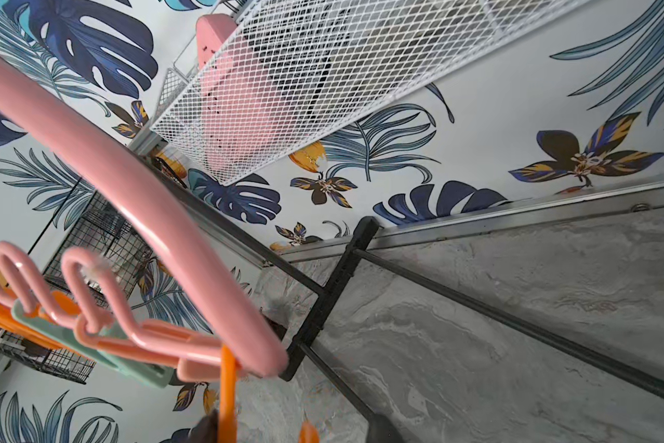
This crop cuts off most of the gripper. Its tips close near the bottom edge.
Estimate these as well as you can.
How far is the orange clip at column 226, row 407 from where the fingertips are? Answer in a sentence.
From the end effector fingertips to the orange clip at column 226, row 407 it is 0.9 inches.
